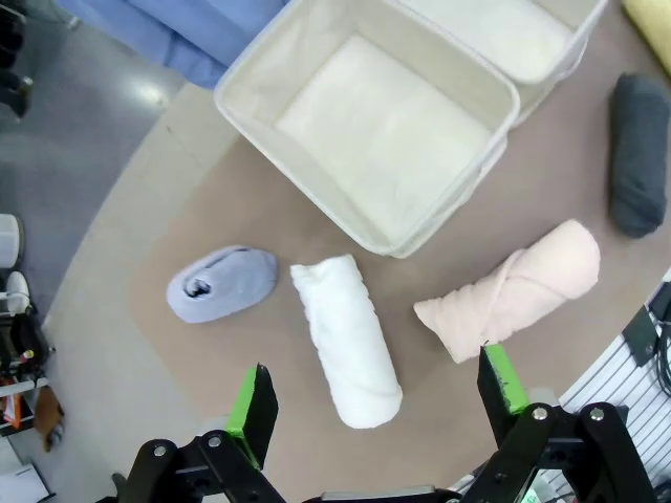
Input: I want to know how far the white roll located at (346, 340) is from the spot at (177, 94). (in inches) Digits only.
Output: 66.3
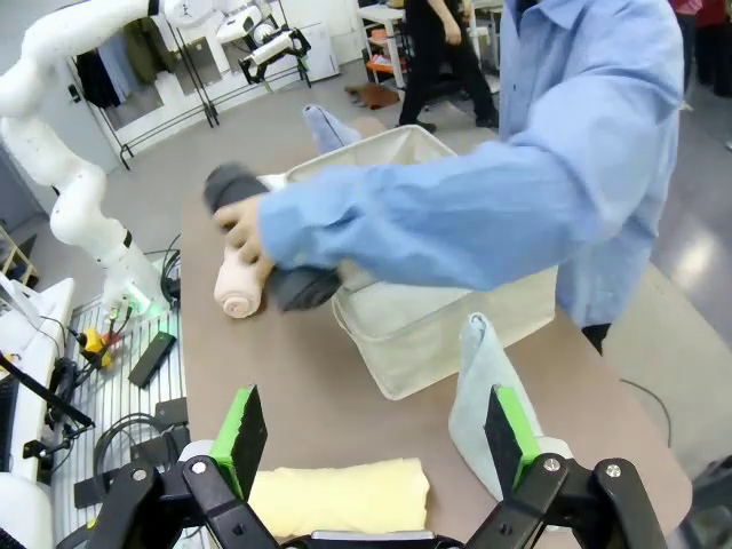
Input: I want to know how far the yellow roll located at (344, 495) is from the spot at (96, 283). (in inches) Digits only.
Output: 110.2
